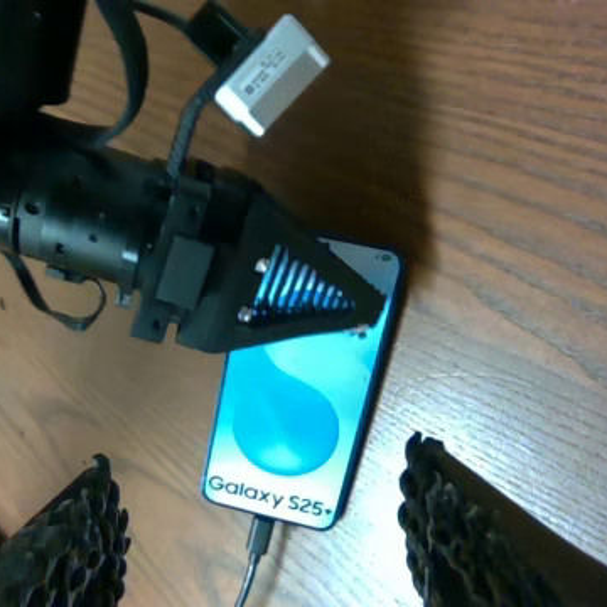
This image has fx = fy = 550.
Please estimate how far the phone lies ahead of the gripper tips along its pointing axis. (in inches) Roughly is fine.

7 inches.

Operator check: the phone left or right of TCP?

I'd say right.

